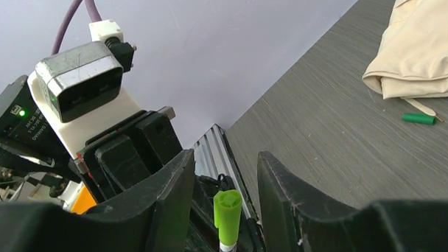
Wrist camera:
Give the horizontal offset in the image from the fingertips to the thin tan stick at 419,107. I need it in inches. Right 11.1 in
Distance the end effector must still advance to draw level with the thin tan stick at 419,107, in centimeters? Approx. 20.3 cm
